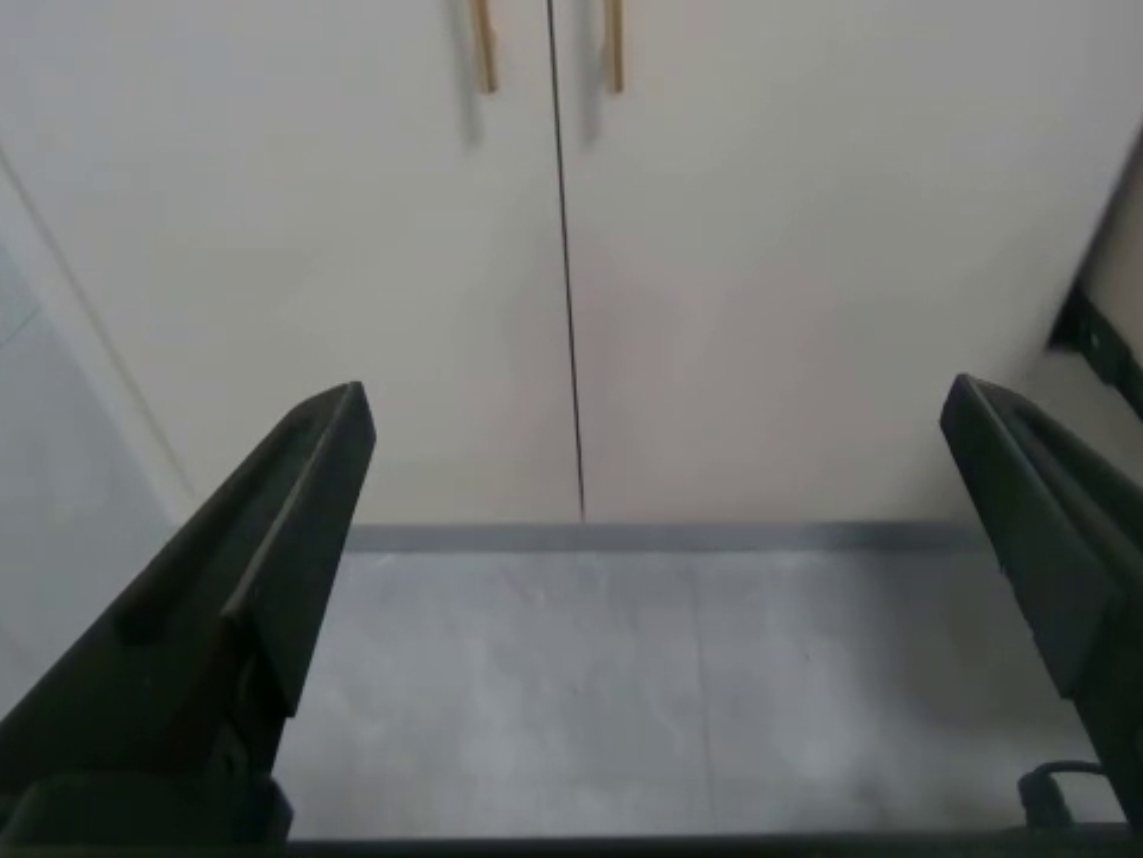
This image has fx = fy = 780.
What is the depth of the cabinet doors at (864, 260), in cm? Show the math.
Actual size: about 40.8 cm
Endpoints: (572, 260), (1079, 260)
Size in pixels = 1079 - 572 = 507 px
Distance from the camera = focal length * actual size / size in pixels = 780 * 40.8 / 507 = 62.8 cm
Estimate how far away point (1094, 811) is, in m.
0.70
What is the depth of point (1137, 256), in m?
0.58
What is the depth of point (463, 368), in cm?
68.9
